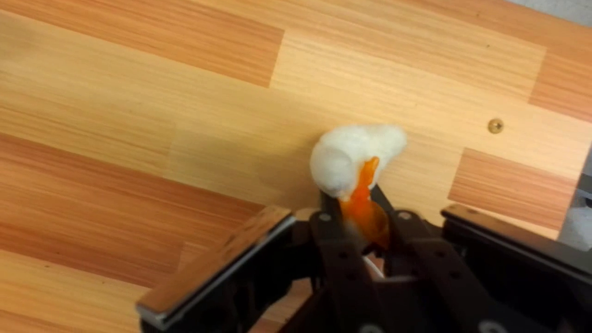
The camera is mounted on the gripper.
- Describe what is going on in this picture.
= A dark gripper reaches in from the bottom of the view towards a soft-looking white and orange object. The object is over a wood-patterned surface made up of lighter and darker strips, and there is a small screw head to its right.
- Of the spot at pixel (348, 152) and the spot at pixel (298, 208), which one is farther from the camera?
= spot at pixel (298, 208)
- What's the depth to the spot at pixel (251, 73) in inches?
= 7.3
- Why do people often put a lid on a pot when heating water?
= A lid keeps heat in, so the water boils sooner.
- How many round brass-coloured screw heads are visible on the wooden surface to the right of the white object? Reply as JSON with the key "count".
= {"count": 1}
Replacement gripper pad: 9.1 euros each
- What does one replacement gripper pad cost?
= One replacement gripper pad costs 9.1 euros.
